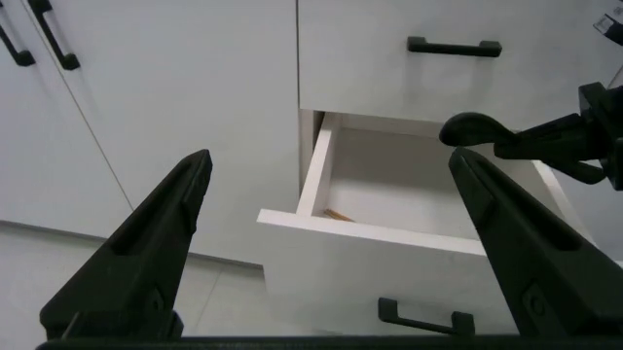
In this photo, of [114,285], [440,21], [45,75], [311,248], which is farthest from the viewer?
[45,75]

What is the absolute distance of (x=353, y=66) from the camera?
0.414 metres

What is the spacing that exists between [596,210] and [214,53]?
63.5cm

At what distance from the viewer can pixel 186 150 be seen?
1.813 ft

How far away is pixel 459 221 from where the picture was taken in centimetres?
53.6

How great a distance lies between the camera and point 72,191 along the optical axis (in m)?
0.685

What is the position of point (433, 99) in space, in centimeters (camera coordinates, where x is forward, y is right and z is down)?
(42.4, 16.7, -10.6)

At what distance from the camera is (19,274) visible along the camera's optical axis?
2.734 feet

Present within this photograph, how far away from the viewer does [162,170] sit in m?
0.595

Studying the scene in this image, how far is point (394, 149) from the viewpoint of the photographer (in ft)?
2.179

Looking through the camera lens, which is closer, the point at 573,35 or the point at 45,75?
the point at 573,35

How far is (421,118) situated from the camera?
0.443 meters

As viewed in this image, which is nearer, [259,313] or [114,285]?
[114,285]

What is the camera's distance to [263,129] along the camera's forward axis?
0.498m

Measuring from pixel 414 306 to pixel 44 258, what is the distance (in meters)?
0.981

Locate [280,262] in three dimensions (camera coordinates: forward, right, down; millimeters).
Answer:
(341, -30, 90)

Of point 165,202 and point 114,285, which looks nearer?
point 114,285

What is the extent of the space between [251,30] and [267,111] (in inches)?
4.48

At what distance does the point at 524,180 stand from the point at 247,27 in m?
0.442

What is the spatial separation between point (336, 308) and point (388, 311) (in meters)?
0.068

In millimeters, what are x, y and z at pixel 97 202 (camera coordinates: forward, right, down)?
(697, -461, 52)

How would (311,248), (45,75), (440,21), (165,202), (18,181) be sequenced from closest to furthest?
(165,202)
(311,248)
(440,21)
(45,75)
(18,181)

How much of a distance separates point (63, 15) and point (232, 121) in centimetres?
26.4
